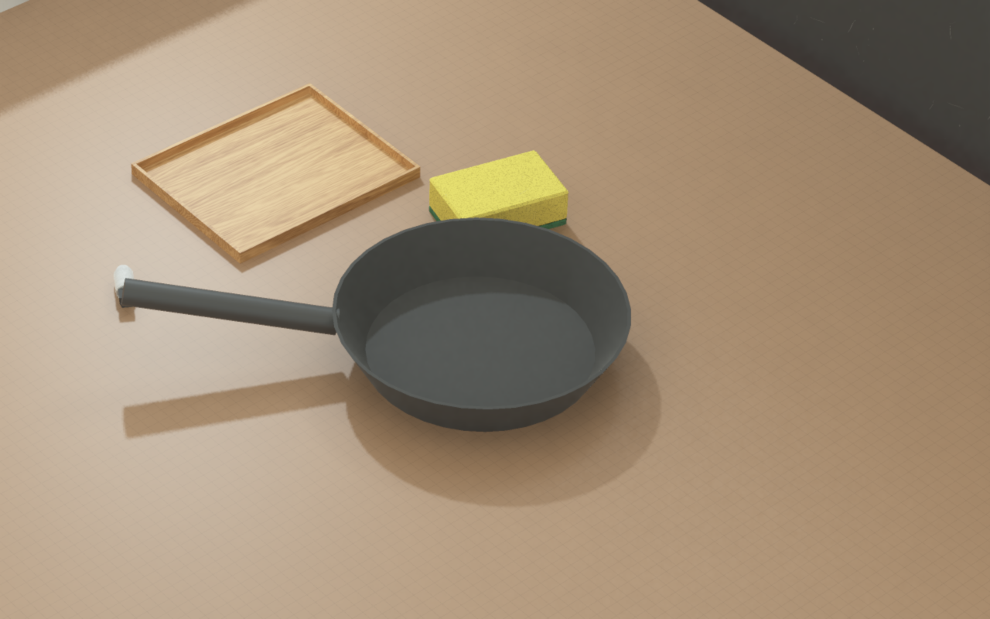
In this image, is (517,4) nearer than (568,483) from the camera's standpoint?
No

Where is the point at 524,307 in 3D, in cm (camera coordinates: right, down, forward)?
(2.4, -0.2, 263.6)

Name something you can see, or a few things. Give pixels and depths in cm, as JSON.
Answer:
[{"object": "pan", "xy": [454, 319], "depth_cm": 262.1}]

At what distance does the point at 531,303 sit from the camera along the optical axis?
2.640 meters

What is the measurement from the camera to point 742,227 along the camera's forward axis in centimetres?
273.4

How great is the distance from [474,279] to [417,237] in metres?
0.060

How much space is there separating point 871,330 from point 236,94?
0.621 meters

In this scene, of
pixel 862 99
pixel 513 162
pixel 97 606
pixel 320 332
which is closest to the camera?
pixel 97 606

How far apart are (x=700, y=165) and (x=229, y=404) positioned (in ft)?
1.673

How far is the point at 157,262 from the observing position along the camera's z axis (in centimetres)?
267.2

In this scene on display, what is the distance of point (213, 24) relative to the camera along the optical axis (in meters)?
2.941

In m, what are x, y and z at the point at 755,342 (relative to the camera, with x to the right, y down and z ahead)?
(0.212, 0.027, 2.618)

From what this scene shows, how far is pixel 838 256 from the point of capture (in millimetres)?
2708

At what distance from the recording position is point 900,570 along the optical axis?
241.7 centimetres

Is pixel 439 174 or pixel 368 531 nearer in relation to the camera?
pixel 368 531

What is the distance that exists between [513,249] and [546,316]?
69 mm

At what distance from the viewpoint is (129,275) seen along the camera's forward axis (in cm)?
263.4

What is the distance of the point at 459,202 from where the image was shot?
2690mm
